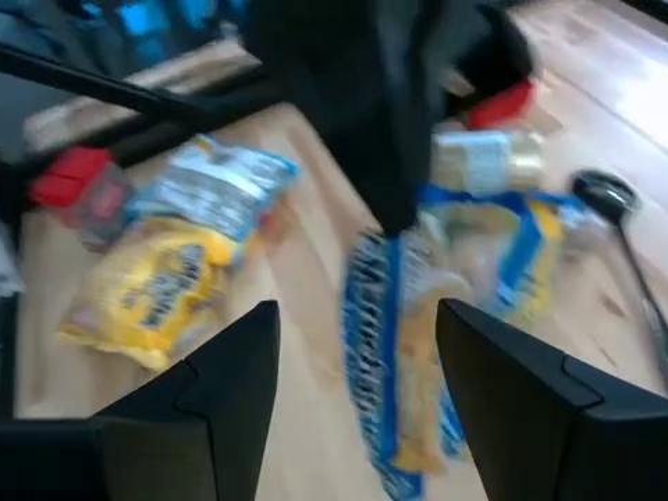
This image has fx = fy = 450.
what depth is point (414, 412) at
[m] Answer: 0.145 meters or so.
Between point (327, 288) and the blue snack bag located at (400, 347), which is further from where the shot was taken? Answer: That's point (327, 288).
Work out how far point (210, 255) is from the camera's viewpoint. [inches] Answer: It's about 14.6 inches away.
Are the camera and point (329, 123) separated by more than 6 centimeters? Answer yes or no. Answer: yes
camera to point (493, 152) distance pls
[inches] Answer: Maybe 13.8 inches.
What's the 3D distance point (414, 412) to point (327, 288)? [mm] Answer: About 232 millimeters, straight-line.
